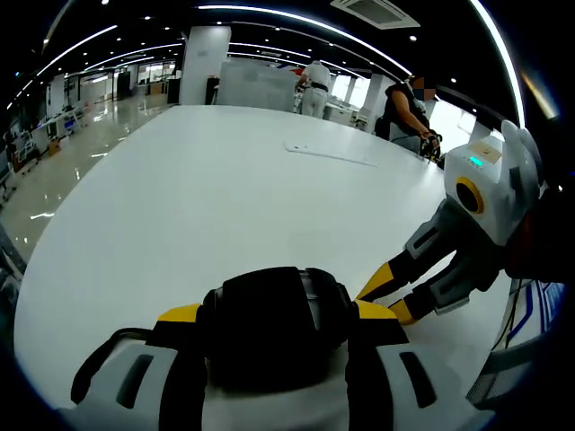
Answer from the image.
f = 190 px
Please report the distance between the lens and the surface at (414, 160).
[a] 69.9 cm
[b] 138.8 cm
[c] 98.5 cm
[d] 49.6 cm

c

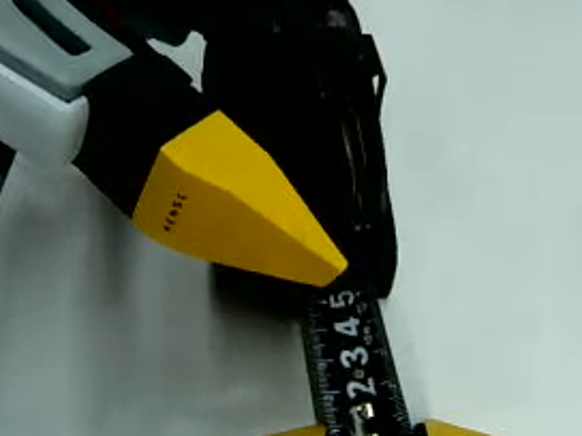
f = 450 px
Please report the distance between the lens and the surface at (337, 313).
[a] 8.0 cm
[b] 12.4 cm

b

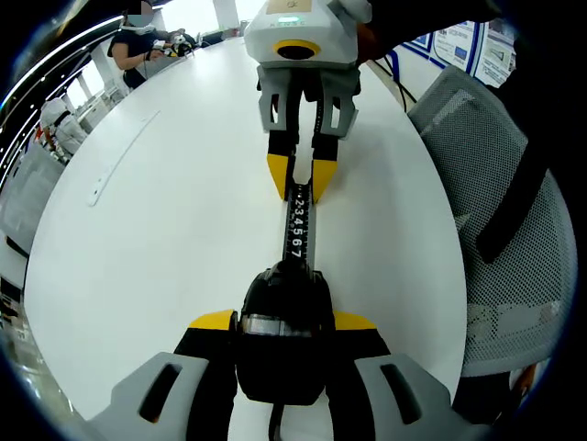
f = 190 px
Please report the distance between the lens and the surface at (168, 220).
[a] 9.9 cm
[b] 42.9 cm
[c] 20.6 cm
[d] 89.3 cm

c

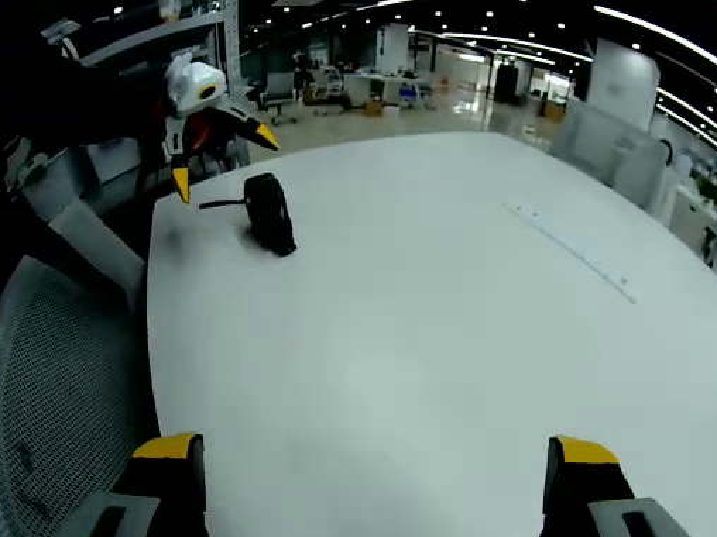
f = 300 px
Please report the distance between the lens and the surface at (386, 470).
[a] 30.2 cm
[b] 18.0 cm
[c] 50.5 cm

b

